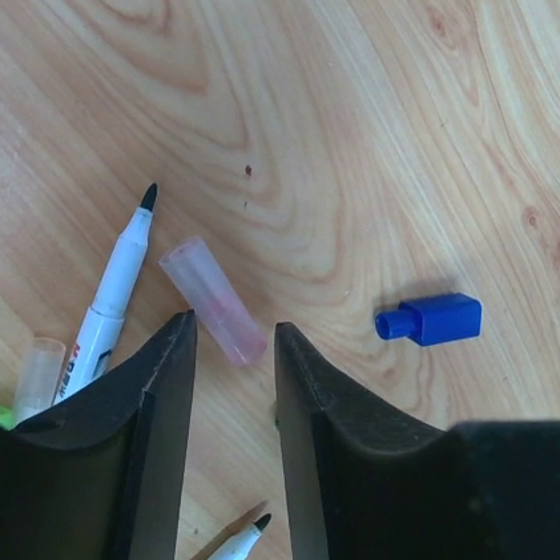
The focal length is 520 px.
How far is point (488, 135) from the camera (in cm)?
16.8
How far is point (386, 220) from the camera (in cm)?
16.4
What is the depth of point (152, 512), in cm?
8.6
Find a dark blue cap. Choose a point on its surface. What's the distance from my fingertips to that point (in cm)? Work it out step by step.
Where the fingertips would meet: pixel (231, 330), depth ≈ 14.9 cm
Dark blue cap: pixel (448, 317), depth ≈ 16.4 cm
Ahead = object depth - fingertip depth = 16.4 - 14.9 = 1.5 cm
Right of the fingertips ≈ 6.9 cm
Down from the fingertips ≈ -0.2 cm
Straight-line distance = √(ahead² + right² + down²) = √(1.5² + 6.9² + (-0.2)²) = 7.1 cm
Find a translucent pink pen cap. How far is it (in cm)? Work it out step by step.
Pixel: (192, 268)
Opposite edges: (199, 316), (234, 290)
Size in pixels = √((234 - 199)² + (316 - 290)²) = 44 px
Actual size ≈ 1.3 cm
Distance = focal length × actual size / size in pixels = 520 × 1.3 / 44 = 15.4 cm
